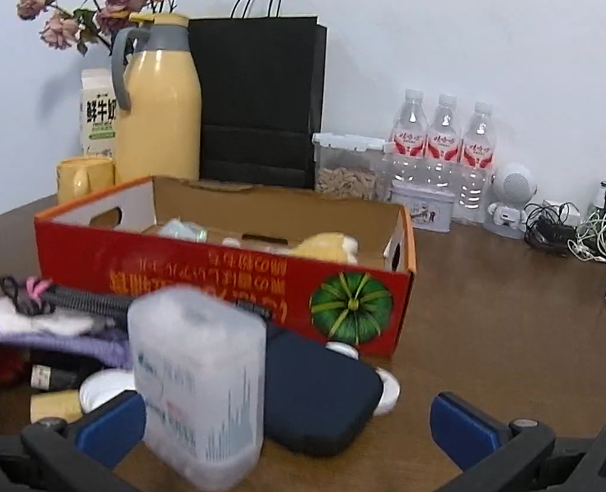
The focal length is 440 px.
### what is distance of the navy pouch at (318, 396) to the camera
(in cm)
Approximately 22.5 cm

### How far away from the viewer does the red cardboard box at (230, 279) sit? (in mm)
Approximately 317 mm

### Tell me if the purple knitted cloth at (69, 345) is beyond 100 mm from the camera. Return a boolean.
True

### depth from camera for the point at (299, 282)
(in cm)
Approximately 30.7 cm

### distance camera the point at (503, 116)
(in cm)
Approximately 72.8 cm

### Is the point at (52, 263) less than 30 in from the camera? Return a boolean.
True

